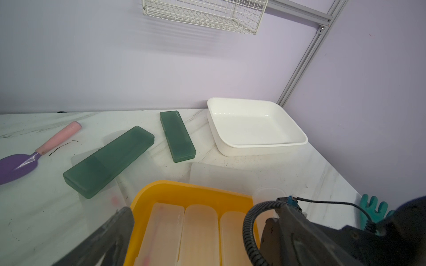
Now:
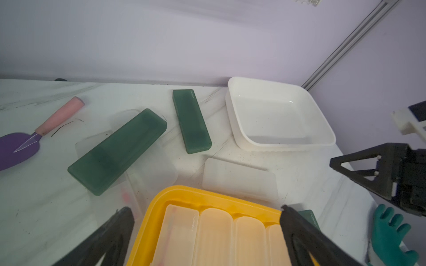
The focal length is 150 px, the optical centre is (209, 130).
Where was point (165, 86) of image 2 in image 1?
[154, 110]
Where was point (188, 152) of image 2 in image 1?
[175, 161]
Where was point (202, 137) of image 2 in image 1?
[187, 147]
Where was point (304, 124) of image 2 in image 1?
[281, 132]
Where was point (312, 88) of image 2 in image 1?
[285, 104]
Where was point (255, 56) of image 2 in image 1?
[229, 81]
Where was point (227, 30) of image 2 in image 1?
[201, 62]
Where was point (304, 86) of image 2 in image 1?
[278, 103]
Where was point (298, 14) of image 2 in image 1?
[255, 46]
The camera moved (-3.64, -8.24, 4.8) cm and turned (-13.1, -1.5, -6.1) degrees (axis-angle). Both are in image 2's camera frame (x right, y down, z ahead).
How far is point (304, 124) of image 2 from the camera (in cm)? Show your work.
Match in image 1: (281, 132)
Lens distortion: small
With the camera's turn undone = (281, 132) rotated by (13.1, 1.5, 6.1) degrees = (288, 105)
Parallax in y = 105 - 124 = -19 px
Pixels from centre = 105 - 130 = -25 px
Depth = (focal length · move down - pixels from centre · move ahead) / parallax = (150 · (-8.24) - (-25) · 4.8) / (-19) = (-1236 - (-120)) / (-19) = -1116 / (-19) = 58.7 cm
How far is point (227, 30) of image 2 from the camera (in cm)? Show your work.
Match in image 1: (201, 62)
Lens distortion: small, but non-square pixels can throw off triangulation
Depth ≈ 43.9 cm
